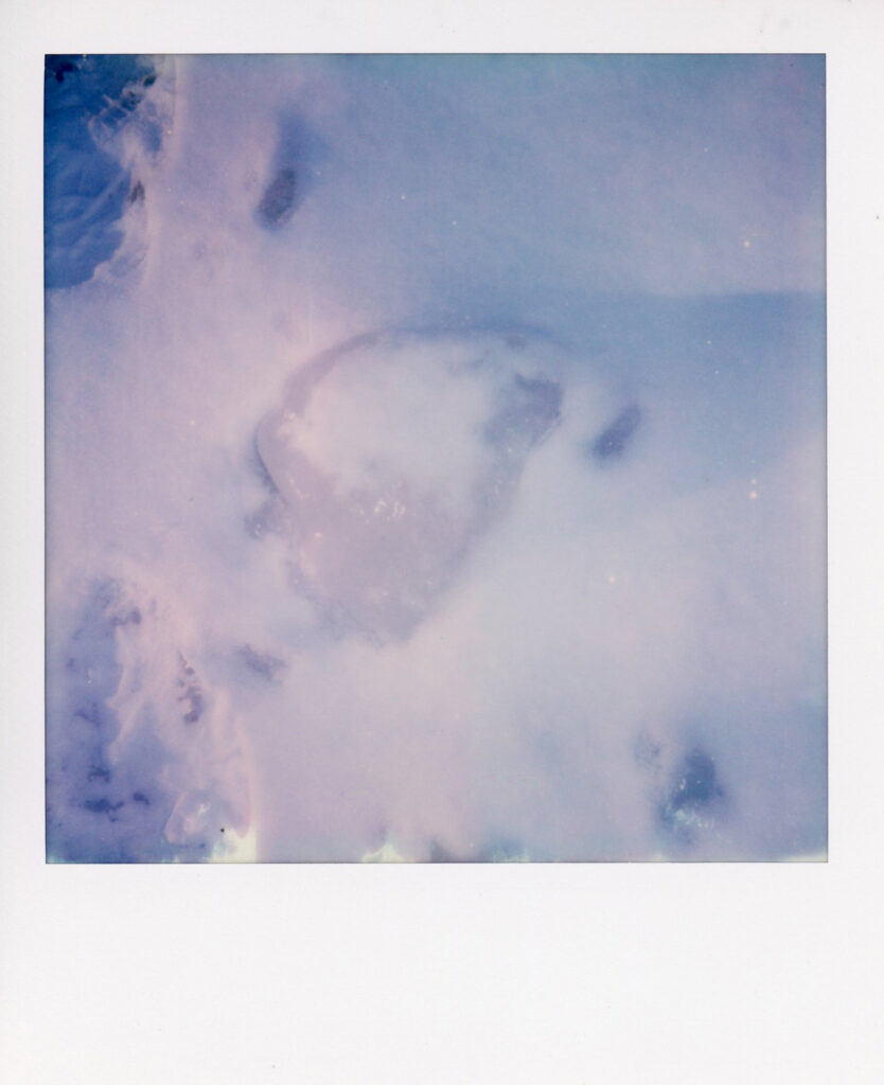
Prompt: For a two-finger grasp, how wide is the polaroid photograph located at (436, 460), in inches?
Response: 3.1

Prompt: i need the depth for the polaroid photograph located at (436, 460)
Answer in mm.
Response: 76

